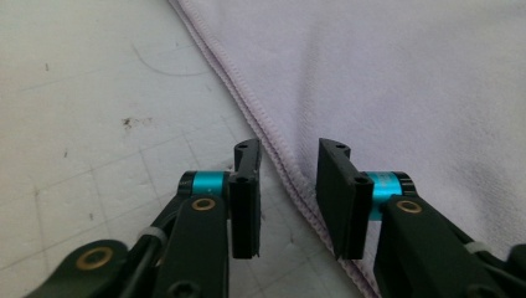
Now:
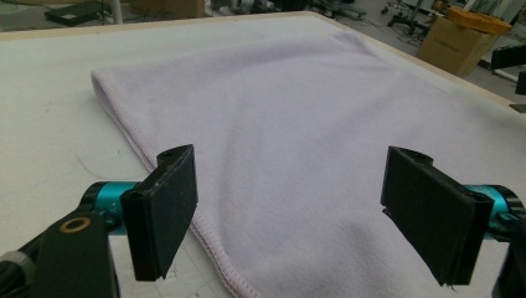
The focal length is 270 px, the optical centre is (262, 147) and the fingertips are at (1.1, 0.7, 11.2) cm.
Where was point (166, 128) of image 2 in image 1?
[233, 17]
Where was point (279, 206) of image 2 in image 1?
[373, 126]
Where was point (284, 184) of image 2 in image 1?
[380, 98]
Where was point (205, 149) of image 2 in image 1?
[280, 47]
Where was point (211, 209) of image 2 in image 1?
[286, 117]
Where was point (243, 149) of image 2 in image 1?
[328, 51]
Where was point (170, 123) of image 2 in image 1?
[239, 12]
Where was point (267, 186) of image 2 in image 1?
[357, 99]
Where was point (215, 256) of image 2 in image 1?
[289, 176]
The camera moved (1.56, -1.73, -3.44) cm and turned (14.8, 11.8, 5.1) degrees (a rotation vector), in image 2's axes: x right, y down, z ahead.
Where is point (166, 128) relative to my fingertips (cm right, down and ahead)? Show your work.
Match in image 1: (233, 17)
Lens distortion: small
Corrected for the turn = (233, 17) rotated by (-14.8, -11.8, -5.1) degrees = (171, 96)
Disparity in y = 96 - 128 = -32 px
Pixels from centre = 96 - 147 = -51 px
Depth = (focal length * move down - pixels from centre * move ahead) / disparity = (270 * (-1.73) - (-51) * (-3.44)) / (-32) = (-467.1 - 175.44) / (-32) = -642.54 / (-32) = 20.1 cm
Right of the camera = (x - centre x) * depth / focal length = (166 - 262) * 20.1 / 270 = -7.1 cm
Down from the camera = (y - centre y) * depth / focal length = (128 - 147) * 20.1 / 270 = -1.4 cm
From the fingertips = (right, down, depth) - fingertips = (-7.1, -1.4, 20.1) - (1.1, 0.7, 11.2) = (-8.2, -2.1, 8.9) cm
Is that point where the fingertips would close? no
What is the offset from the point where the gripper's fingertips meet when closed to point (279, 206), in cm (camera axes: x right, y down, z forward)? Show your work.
Match in image 1: (373, 126)
Lens distortion: small
Corrected for the turn = (373, 126) rotated by (-14.8, -11.8, -5.1) degrees = (314, 189)
Disparity in x = 314 - 279 = 35 px
Pixels from centre = 314 - 262 = 52 px
Depth = (focal length * move right - pixels from centre * move ahead) / disparity = (270 * 1.56 - 52 * (-3.44)) / 35 = (421.2 - (-178.88)) / 35 = 600.08 / 35 = 17.1 cm
Right of the camera = (x - centre x) * depth / focal length = (279 - 262) * 17.1 / 270 = 1.1 cm
Down from the camera = (y - centre y) * depth / focal length = (206 - 147) * 17.1 / 270 = 3.7 cm
From the fingertips = (right, down, depth) - fingertips = (1.1, 3.7, 17.1) - (1.1, 0.7, 11.2) = (0.0, 3.0, 5.9) cm
Is that point where the fingertips would close? no
